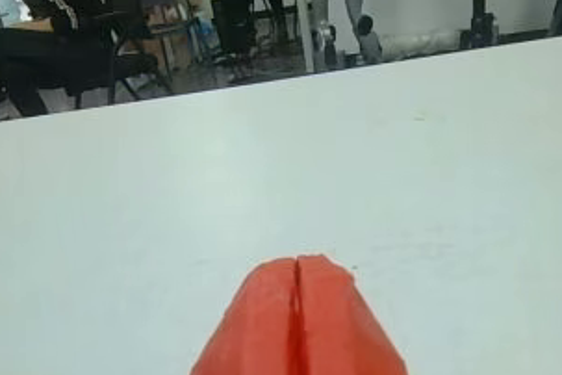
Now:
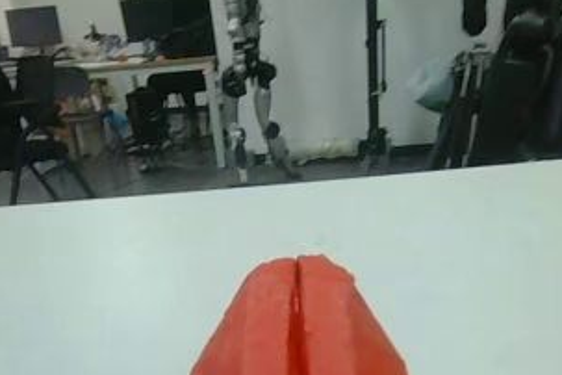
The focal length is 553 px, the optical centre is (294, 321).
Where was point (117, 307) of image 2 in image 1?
[210, 190]
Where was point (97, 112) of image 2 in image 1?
[184, 21]
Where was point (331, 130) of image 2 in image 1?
[429, 22]
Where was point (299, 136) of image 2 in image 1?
[394, 31]
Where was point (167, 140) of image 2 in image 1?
[254, 46]
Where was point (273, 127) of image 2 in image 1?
[365, 21]
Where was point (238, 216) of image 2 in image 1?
[330, 100]
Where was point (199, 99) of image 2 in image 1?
out of view
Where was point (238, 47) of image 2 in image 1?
out of view
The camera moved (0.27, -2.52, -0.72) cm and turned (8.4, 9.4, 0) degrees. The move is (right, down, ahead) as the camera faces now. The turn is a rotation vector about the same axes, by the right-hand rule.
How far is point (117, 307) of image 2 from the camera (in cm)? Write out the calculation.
In image 1: (210, 190)
Lens distortion: small
Without the rotation = (210, 190) rotated by (-8.4, -9.4, 0) degrees = (117, 270)
Shift in y = 270 − 307 = -37 px
Pixels from centre = 270 − 321 = -51 px
Depth = (focal length × move down − pixels from centre × move ahead) / shift = (553 × (-2.52) − (-51) × (-0.72)) / (-37) = (-1393.56 − 36.72) / (-37) = -1430.28 / (-37) = 38.7 cm
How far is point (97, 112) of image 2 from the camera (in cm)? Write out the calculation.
In image 1: (184, 21)
Lens distortion: small
Without the rotation = (184, 21) rotated by (-8.4, -9.4, 0) degrees = (96, 108)
Shift in y = 108 − 112 = -4 px, too small to triangulate
Depth ≈ 342.7 cm
